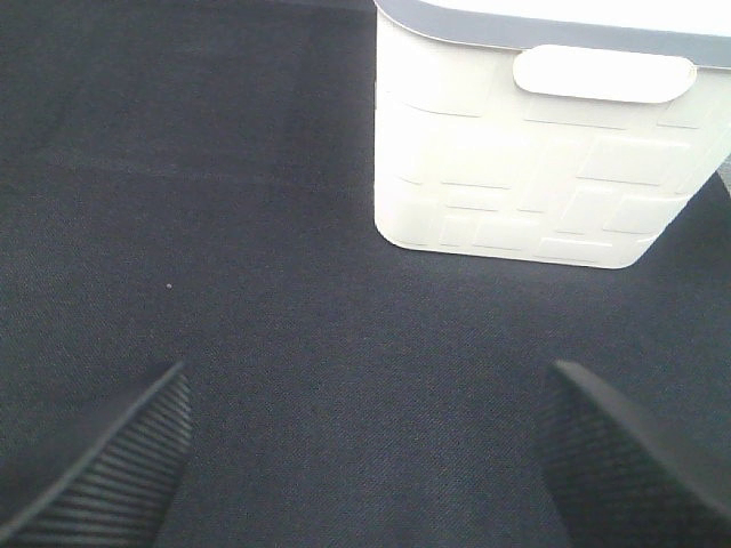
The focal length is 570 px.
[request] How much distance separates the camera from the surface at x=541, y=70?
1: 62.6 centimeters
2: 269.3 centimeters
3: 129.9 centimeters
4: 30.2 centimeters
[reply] 4
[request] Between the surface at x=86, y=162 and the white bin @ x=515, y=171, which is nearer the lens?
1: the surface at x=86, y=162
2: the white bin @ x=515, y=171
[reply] 2
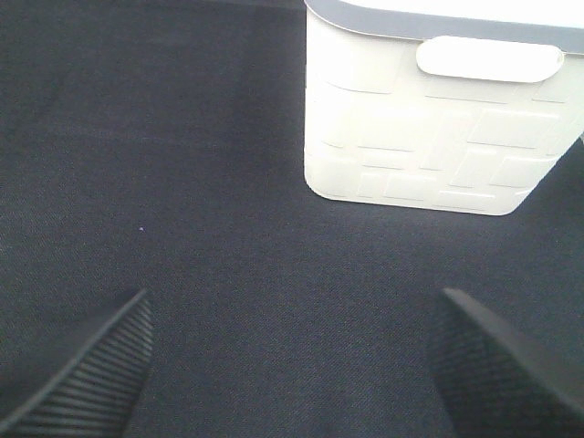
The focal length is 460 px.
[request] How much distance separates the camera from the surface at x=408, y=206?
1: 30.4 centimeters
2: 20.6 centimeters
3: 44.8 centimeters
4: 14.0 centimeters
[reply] 3
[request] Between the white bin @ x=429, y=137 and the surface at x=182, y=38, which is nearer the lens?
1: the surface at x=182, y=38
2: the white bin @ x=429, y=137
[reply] 2
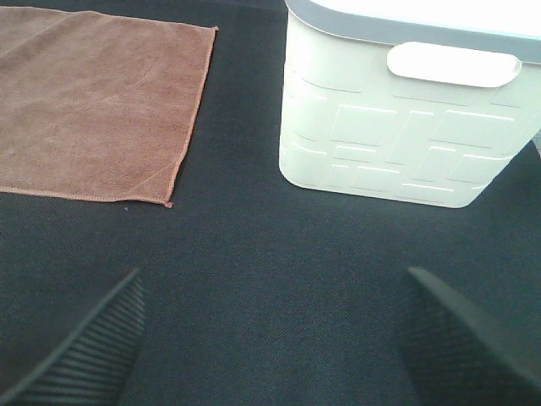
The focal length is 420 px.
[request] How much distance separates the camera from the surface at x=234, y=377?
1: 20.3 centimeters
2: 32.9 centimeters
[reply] 2
